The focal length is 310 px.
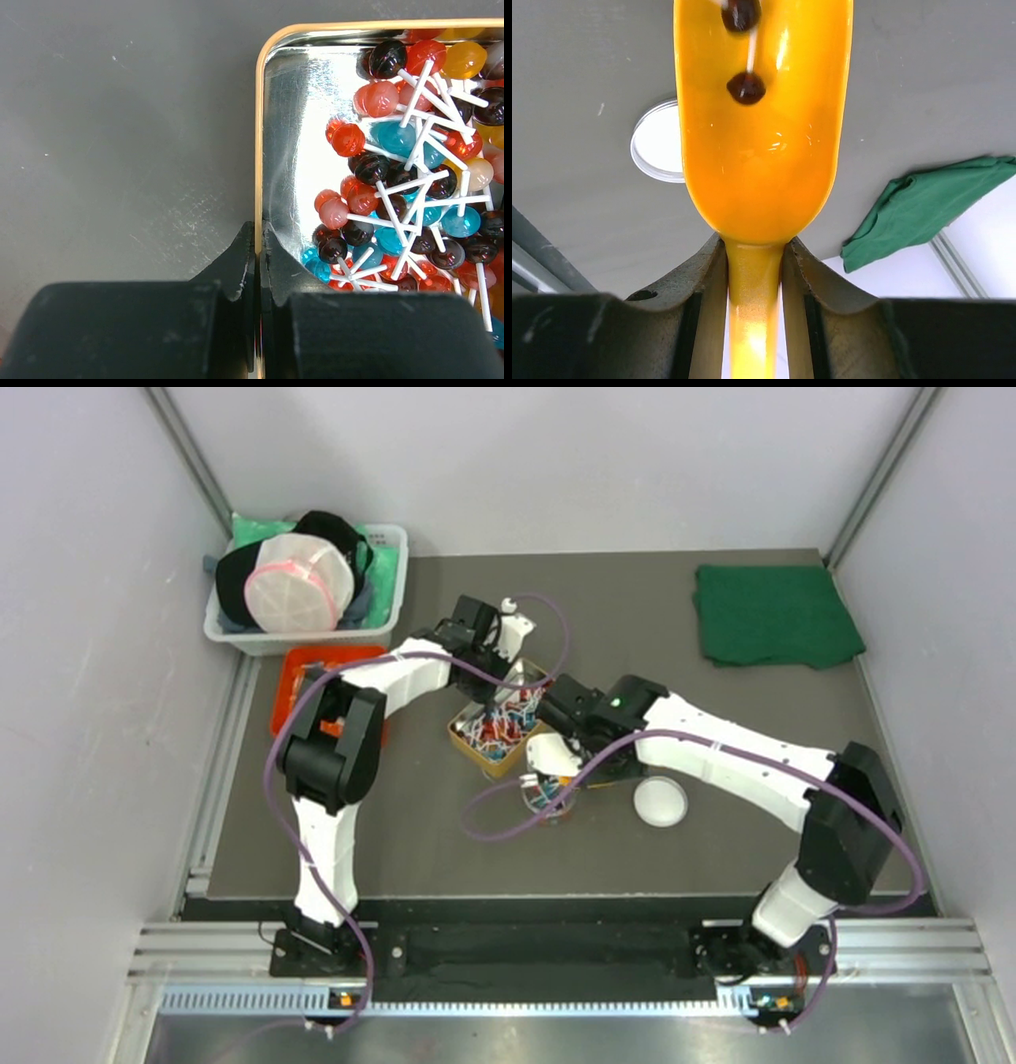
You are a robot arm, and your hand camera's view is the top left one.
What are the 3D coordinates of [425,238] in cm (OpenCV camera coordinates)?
(8.0, 2.3, 14.4)

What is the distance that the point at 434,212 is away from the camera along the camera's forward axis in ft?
0.453

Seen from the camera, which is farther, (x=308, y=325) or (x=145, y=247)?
(x=145, y=247)

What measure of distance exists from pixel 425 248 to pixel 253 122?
0.100m

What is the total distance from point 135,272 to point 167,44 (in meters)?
0.116

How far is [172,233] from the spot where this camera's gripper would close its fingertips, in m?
0.045

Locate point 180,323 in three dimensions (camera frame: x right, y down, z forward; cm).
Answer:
(-0.8, 1.4, 3.2)

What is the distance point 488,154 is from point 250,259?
0.120m

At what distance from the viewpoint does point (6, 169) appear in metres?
0.150

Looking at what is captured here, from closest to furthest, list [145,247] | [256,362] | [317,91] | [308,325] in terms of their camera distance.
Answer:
[308,325], [256,362], [317,91], [145,247]

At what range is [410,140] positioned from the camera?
12.8 cm

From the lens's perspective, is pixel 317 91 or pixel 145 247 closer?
pixel 317 91

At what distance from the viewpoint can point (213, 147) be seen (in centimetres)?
14.4

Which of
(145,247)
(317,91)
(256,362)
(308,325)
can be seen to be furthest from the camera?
(145,247)

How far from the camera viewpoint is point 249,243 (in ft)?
0.371

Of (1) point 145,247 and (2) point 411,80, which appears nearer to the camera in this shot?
(2) point 411,80

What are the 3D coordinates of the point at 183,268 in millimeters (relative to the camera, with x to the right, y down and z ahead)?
(-39, 42, 165)

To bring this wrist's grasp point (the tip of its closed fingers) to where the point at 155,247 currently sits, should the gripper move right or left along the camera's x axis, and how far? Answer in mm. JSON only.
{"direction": "left", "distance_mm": 54}

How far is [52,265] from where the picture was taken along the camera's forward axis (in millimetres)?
167

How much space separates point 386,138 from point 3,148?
178 mm

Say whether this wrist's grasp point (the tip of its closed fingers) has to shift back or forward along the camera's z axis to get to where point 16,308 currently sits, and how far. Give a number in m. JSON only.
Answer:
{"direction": "forward", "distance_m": 0.028}

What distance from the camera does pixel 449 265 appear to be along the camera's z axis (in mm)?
145

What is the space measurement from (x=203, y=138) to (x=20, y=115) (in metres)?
0.086

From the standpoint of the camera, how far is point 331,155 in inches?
5.62

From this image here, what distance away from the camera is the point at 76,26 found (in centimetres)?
12.9

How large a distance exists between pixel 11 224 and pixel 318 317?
18.6cm

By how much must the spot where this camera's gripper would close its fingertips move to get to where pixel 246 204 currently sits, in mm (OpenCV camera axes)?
(-5, -12, 3)
